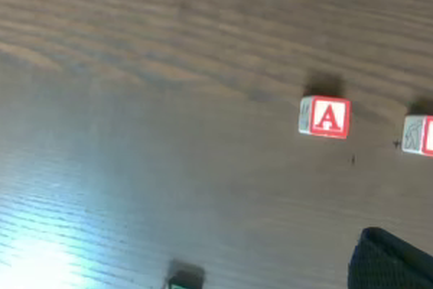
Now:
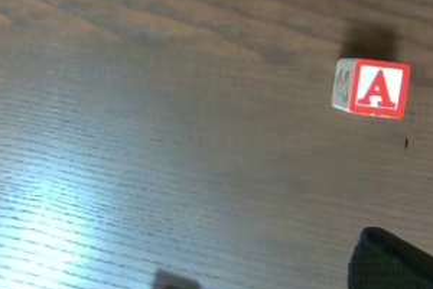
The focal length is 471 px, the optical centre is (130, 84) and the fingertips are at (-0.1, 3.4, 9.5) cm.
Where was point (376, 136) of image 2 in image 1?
[331, 153]
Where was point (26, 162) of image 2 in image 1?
[72, 175]
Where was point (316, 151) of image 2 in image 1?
[288, 164]
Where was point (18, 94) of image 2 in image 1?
[67, 123]
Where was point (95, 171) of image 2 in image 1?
[124, 181]
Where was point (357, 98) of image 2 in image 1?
[314, 124]
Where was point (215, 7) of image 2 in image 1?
[213, 60]
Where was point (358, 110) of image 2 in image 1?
[315, 132]
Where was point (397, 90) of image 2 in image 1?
[342, 117]
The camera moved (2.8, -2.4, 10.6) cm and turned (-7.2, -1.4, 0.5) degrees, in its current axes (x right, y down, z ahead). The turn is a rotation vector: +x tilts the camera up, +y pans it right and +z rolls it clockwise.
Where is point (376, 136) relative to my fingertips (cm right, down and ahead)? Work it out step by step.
Same point in image 1: (331, 153)
Lens distortion: small
Corrected for the turn = (331, 153) rotated by (7.2, 1.4, -0.5) degrees = (343, 92)
Shift in y = 92 − 136 = -44 px
Pixels from centre = 92 − 84 = 8 px
Depth = (focal length × move down − pixels from centre × move ahead) / shift = (471 × (-2.4) − 8 × 10.6) / (-44) = (-1130.4 − 84.8) / (-44) = -1215.2 / (-44) = 27.6 cm
Right of the camera ≈ 14.6 cm
Down from the camera ≈ 3.1 cm
Offset = (right, down, depth) − fingertips = (14.6, 3.1, 27.6) − (-0.1, 3.4, 9.5) = (14.7, -0.3, 18.1) cm
Between the fingers? no
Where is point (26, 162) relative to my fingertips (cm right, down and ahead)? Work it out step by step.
Same point in image 1: (72, 175)
Lens distortion: small
Corrected for the turn = (72, 175) rotated by (7.2, 1.4, -0.5) degrees = (85, 115)
Shift in x = 85 − 26 = 59 px
Pixels from centre = 85 − 130 = -45 px
Depth = (focal length × move right − pixels from centre × move ahead) / shift = (471 × 2.8 − (-45) × 10.6) / 59 = (1318.8 − (-477)) / 59 = 1795.8 / 59 = 30.4 cm
Right of the camera = (x − centre x) × depth / focal length = (26 − 130) × 30.4 / 471 = -6.7 cm
Down from the camera = (y − centre y) × depth / focal length = (162 − 84) × 30.4 / 471 = 5.0 cm
Offset = (right, down, depth) − fingertips = (-6.7, 5.0, 30.4) − (-0.1, 3.4, 9.5) = (-6.6, 1.6, 20.9) cm
Between the fingers? no
